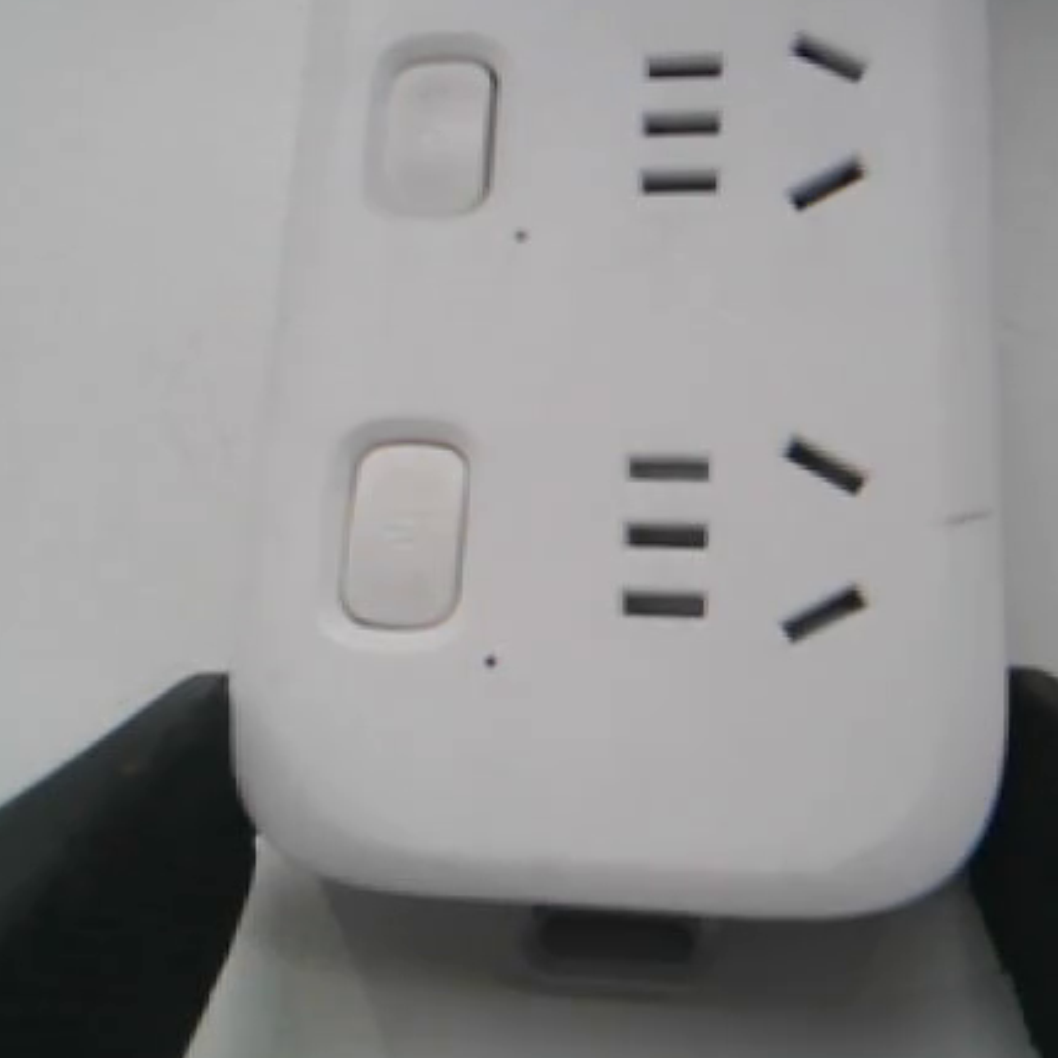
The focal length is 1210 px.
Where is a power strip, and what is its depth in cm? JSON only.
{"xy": [623, 621], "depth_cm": 10.5}
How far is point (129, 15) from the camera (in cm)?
16.8
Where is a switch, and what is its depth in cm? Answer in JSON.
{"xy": [409, 490], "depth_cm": 11.2}
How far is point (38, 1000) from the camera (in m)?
0.081
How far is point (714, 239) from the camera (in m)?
0.115
